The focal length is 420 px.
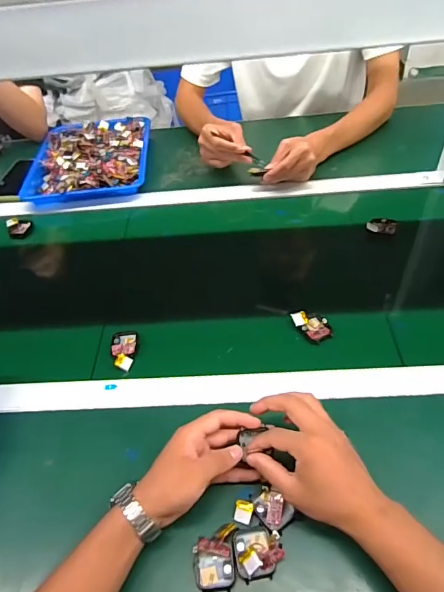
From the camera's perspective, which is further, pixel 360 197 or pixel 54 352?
pixel 360 197

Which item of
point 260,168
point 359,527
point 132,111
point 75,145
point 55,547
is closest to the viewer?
point 359,527

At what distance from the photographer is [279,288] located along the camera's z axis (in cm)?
120.1

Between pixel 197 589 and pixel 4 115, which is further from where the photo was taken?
pixel 4 115

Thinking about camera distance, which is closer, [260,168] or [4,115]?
[260,168]

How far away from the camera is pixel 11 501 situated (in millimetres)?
442

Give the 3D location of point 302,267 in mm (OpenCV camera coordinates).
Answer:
(225, -78, 1170)

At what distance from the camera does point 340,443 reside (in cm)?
37.6

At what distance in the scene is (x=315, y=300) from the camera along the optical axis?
1.171 metres

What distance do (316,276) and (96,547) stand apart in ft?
3.021

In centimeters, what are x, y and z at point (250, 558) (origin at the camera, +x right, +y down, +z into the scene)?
(2.7, 24.4, 37.0)

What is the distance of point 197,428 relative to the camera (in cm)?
41.3

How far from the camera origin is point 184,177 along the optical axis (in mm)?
856

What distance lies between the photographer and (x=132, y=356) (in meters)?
0.564

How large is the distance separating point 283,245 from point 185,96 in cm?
44.1

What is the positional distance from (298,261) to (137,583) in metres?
0.925

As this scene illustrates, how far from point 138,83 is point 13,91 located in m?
0.665

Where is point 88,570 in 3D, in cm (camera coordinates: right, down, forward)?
(-11.4, 23.5, 34.1)

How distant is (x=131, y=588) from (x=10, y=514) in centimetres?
16.3

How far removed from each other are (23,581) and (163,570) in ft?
0.472

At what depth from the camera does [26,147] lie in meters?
1.029

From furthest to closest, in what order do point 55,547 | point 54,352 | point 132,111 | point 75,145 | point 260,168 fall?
point 132,111
point 75,145
point 260,168
point 54,352
point 55,547

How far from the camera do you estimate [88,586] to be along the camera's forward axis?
1.106ft
